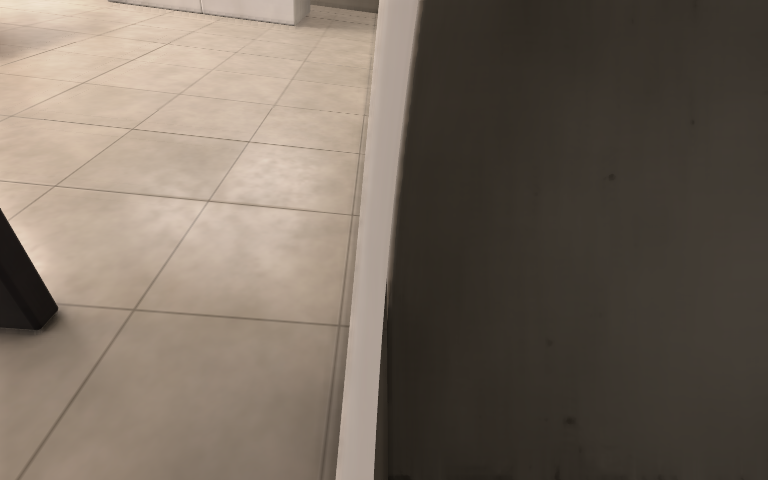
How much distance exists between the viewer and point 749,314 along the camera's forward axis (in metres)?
0.079

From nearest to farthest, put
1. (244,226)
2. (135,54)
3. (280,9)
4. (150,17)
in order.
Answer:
(244,226) → (135,54) → (150,17) → (280,9)

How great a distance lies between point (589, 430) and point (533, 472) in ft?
0.156

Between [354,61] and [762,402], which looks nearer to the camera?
[762,402]

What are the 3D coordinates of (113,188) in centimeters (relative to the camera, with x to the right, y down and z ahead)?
(-78.0, -14.9, 110.8)

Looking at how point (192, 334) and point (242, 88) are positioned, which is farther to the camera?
point (242, 88)

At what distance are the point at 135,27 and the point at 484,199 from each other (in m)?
3.276

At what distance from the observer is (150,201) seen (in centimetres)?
108.0

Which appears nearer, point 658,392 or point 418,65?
point 658,392

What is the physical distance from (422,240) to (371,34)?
3.459 meters

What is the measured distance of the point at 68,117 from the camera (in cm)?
143.2

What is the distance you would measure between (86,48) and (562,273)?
282.4cm

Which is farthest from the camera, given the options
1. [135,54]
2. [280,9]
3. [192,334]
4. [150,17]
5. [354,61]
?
[280,9]

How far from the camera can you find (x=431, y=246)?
0.419m

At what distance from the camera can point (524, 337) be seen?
179 millimetres

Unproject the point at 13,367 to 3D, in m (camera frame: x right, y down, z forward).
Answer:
(-0.636, 0.219, 0.659)

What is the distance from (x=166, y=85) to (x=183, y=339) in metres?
1.554

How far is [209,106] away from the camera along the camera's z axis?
167.4cm

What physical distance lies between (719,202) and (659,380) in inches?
1.85

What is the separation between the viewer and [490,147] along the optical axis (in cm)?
25.3

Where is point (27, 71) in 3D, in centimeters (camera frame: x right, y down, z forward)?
(-162.3, -76.7, 174.9)

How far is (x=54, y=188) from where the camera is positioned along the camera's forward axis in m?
1.075

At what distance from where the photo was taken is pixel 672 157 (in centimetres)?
10.3
